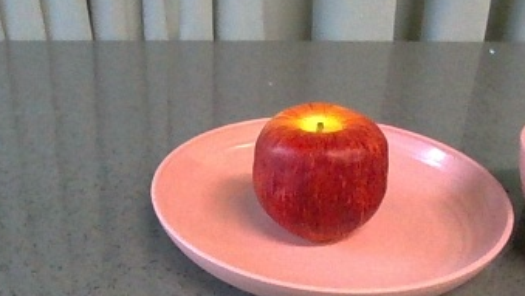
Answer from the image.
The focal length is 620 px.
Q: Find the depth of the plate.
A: 33.1 cm
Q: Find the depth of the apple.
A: 29.8 cm
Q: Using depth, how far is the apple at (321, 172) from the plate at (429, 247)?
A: 8.0 cm
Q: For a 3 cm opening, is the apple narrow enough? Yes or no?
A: No
